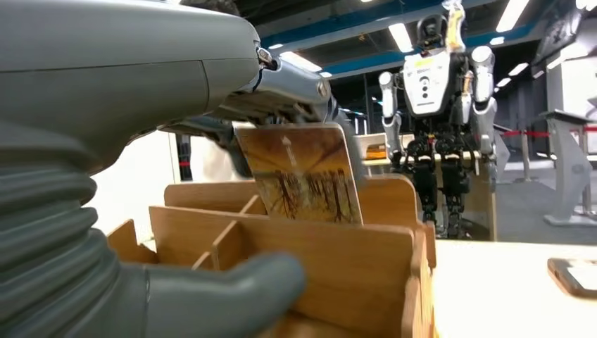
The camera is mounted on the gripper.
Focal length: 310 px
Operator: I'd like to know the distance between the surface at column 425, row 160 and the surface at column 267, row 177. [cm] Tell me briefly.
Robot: That's roughly 202.9 cm.
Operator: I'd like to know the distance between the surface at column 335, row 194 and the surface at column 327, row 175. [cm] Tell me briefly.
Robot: That's roughly 1.1 cm.
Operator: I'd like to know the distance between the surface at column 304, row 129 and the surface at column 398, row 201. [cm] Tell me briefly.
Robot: That's roughly 7.4 cm.
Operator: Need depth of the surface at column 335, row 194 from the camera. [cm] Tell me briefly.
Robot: Approximately 14.0 cm.
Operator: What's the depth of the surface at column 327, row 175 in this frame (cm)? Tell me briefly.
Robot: About 13.6 cm.
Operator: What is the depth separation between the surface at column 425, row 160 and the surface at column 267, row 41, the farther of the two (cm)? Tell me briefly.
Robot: 293.8 cm farther.
